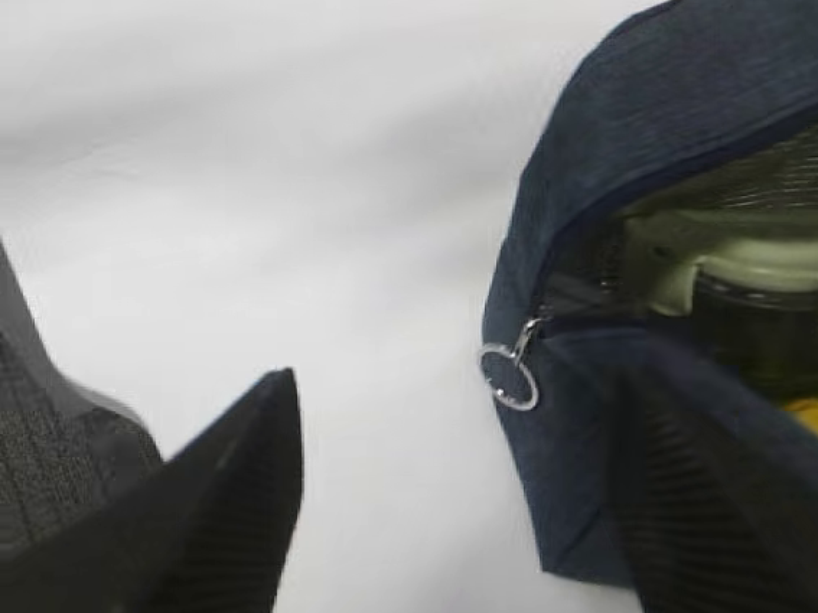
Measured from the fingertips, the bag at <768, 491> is 53 millimetres away.
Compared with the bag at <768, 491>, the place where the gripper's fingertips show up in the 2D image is higher.
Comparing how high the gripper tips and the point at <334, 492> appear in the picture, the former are higher.
